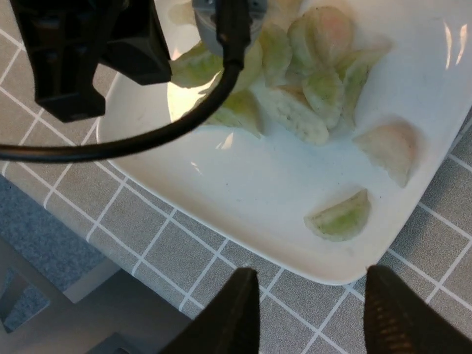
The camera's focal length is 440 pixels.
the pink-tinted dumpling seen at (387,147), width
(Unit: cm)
3.9
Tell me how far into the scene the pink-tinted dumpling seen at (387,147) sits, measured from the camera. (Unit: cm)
30.4
